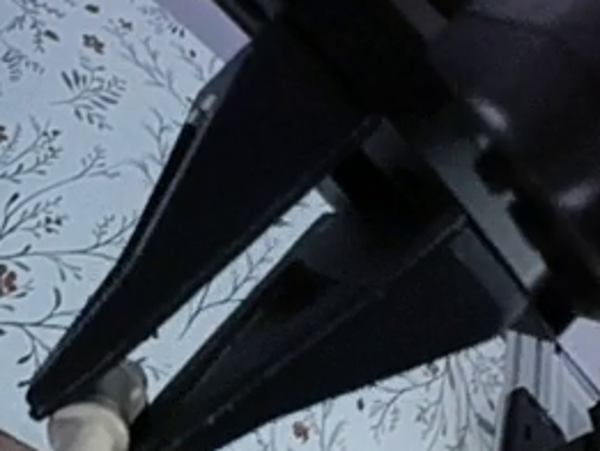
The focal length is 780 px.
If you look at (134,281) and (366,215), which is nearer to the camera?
(134,281)

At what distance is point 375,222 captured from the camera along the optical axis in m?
0.14

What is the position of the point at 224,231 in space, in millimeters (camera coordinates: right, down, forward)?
(-12, 1, 127)

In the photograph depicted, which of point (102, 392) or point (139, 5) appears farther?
point (139, 5)

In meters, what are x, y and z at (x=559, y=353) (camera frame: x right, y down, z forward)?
(0.248, 0.113, 0.712)

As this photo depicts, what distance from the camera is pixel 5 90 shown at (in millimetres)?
406

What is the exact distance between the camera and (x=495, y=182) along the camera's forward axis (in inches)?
5.26

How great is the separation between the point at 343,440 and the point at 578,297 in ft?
1.01

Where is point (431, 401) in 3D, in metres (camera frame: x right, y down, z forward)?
(0.090, 0.114, 0.513)

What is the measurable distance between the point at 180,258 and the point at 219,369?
25mm

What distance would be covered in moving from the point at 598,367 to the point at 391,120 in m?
0.68

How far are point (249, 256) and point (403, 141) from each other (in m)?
0.35

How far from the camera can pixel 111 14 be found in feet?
1.71

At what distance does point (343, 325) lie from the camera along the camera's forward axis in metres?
0.13

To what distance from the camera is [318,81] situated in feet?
0.41

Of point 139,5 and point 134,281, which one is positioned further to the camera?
point 139,5

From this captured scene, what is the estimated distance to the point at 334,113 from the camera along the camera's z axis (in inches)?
4.90

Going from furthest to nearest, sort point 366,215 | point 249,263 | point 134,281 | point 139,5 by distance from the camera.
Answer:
1. point 139,5
2. point 249,263
3. point 366,215
4. point 134,281

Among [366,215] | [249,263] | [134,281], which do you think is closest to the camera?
[134,281]

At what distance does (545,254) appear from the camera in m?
0.14

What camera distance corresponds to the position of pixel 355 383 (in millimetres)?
134

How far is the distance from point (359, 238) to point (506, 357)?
1.694ft
